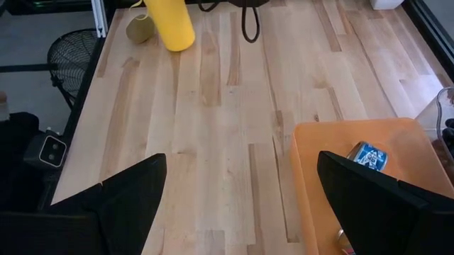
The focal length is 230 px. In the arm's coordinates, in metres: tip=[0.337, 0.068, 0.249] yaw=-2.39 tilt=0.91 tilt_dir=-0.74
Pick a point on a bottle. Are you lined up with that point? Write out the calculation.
Bottle: at (167, 10)
Going straight down, the gripper lands at: (251, 231)
Error right in the image ≈ -0.134 m
Error up in the image ≈ 0.366 m
Image right, in the arm's axes = (cos(yaw), sin(yaw)) = (cos(-2.39), sin(-2.39)) = (-0.731, -0.683)
Image up, in the arm's axes = (-sin(yaw), cos(yaw)) = (0.683, -0.731)
Move = error right × image right + error up × image up = -0.134 × (-0.731, -0.683) + 0.366 × (0.683, -0.731) = (0.348, -0.176) m
New position = tip + move = (0.337, 0.068) + (0.348, -0.176) = (0.685, -0.108) m
Distance to move = √(0.348² + (-0.176)²) = 0.390 m
Lined up (within 0.02 m)? 0.390 ≥ 0.02, so no
